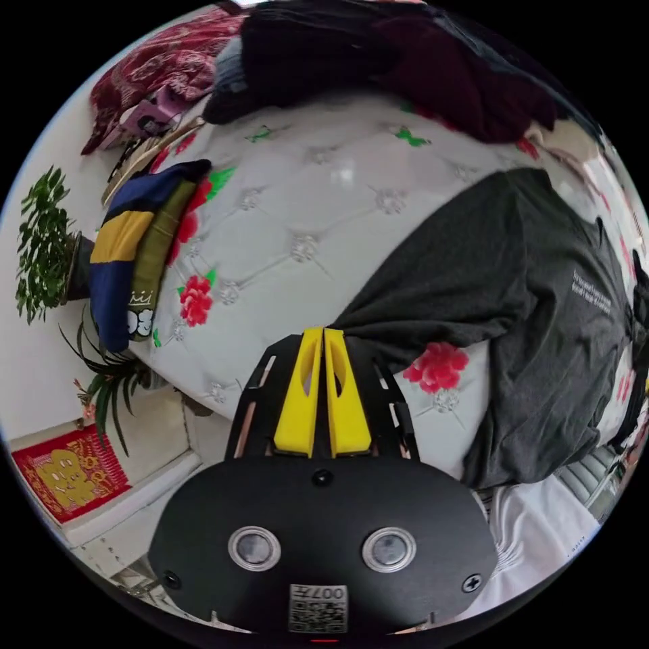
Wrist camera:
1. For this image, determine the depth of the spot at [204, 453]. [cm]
Roughly 133.2 cm.
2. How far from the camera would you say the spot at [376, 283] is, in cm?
Roughly 19.6 cm.
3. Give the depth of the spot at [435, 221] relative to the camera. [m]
Roughly 0.174 m.
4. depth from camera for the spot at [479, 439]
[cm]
Roughly 16.6 cm.
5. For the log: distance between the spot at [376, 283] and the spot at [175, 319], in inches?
My estimate is 12.4 in.
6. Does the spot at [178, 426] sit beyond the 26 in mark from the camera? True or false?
True.
